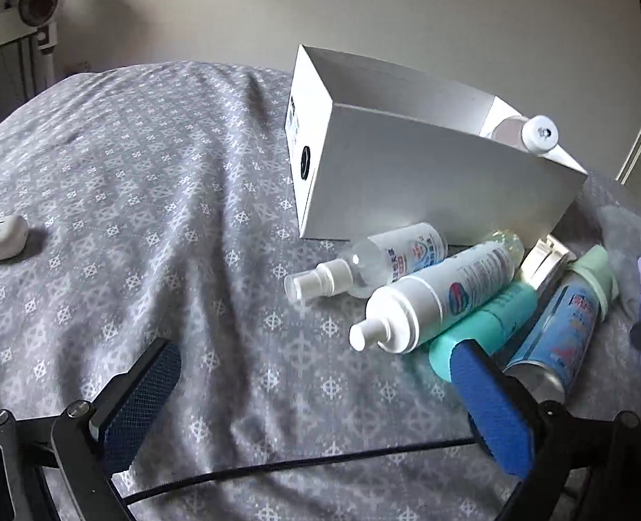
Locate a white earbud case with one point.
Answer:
(0, 239)

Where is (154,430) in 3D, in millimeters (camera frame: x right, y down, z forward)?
(-117, 124, 188)

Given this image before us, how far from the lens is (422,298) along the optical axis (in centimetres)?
24.9

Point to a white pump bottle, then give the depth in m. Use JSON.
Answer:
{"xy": [438, 297], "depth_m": 0.254}

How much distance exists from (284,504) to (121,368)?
0.494 feet

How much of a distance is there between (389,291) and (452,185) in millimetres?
140

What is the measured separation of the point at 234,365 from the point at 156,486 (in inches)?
4.61

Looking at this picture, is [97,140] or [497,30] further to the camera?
[497,30]

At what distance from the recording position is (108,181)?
0.338 metres

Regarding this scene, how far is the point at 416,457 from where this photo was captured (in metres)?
0.213

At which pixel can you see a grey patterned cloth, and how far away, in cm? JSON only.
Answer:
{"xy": [116, 191], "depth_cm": 33.0}

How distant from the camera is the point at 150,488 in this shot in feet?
0.520

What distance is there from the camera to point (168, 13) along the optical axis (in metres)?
0.907

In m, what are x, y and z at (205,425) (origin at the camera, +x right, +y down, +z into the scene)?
(-0.082, 0.120, 0.203)

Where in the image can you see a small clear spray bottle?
(369, 260)

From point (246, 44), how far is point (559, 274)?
122.9 centimetres

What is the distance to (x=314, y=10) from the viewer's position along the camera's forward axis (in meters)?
0.896

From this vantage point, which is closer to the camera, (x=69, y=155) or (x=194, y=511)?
(x=194, y=511)

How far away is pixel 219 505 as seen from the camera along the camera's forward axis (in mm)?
165

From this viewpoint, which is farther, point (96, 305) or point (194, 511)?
point (96, 305)

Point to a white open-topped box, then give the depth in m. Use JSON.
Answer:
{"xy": [422, 176], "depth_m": 0.303}

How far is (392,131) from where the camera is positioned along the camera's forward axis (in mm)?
265

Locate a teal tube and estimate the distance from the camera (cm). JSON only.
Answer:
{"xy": [486, 323], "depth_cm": 25.9}
